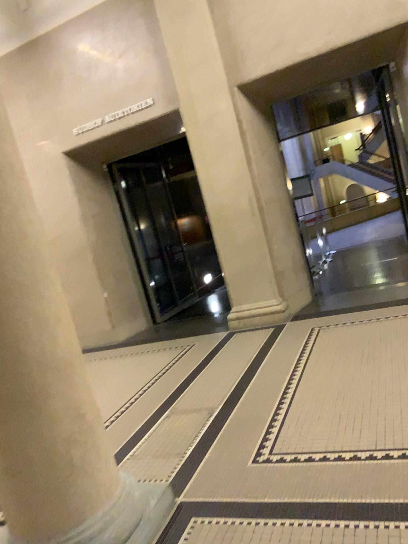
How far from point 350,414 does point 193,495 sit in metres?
1.06

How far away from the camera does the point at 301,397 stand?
3.17 meters

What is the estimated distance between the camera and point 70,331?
81.3 inches

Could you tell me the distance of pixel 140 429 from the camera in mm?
3303

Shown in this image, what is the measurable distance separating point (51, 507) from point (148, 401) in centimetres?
187

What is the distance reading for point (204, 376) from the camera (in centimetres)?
408

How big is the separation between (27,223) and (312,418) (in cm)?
204

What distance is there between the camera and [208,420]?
10.5ft

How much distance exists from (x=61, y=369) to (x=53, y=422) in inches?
8.7

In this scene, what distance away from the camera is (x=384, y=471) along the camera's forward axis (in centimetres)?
217

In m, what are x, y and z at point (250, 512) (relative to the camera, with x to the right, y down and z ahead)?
(0.22, 1.16, 2.13)

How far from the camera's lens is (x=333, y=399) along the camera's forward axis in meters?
3.01

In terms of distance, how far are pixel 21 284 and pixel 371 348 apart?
2.85 meters

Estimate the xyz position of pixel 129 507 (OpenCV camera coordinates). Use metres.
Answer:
(-0.34, 1.11, 2.09)

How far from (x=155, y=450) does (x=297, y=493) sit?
1093 mm

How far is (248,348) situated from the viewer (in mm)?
4531

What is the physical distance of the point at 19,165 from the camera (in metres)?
1.94

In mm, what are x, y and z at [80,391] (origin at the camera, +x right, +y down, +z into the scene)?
(-554, 567, 2061)
